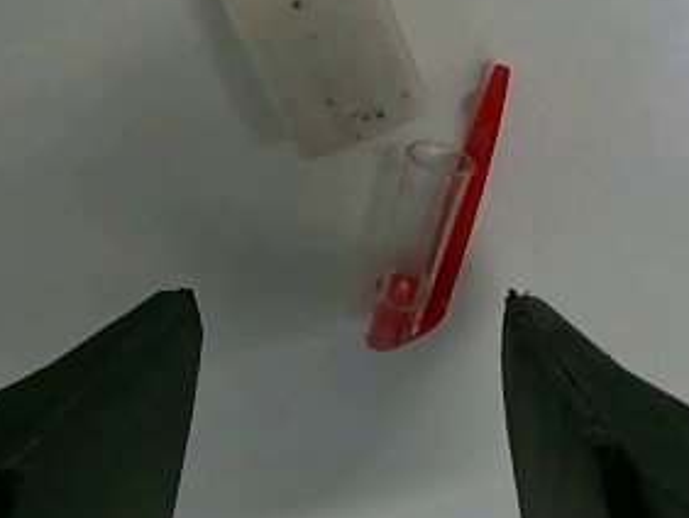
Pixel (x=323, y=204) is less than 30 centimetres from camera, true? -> yes
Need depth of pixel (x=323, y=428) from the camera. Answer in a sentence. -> I'd estimate 18 centimetres.
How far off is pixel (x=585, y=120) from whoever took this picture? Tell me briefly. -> Roughly 15 centimetres from the viewpoint.
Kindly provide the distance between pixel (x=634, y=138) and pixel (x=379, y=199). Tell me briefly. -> Close to 4 centimetres.
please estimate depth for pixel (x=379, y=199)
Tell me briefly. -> Approximately 15 centimetres.
